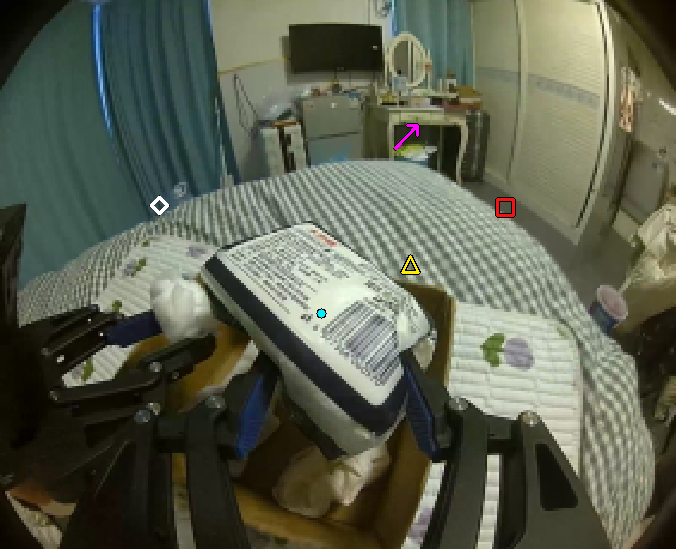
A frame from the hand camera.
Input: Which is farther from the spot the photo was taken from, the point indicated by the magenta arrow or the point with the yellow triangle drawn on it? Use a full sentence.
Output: For the point indicated by the magenta arrow versus the point with the yellow triangle drawn on it, the deeper object is the point indicated by the magenta arrow.
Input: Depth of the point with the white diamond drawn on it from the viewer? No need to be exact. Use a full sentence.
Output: The distance between the lens and the point with the white diamond drawn on it is 1.8 m.
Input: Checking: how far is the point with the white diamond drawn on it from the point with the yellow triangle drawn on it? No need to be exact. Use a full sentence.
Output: The point with the yellow triangle drawn on it lies at a distance from the point with the white diamond drawn on it of about 2.3 m.
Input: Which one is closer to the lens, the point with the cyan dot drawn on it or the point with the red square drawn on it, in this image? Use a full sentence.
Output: Of the point with the red square drawn on it and the point with the cyan dot drawn on it, the one nearer the lens is the point with the cyan dot drawn on it.
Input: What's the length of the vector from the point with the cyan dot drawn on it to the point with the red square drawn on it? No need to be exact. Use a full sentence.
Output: The direct distance between the point with the cyan dot drawn on it and the point with the red square drawn on it works out to 2.2 m.
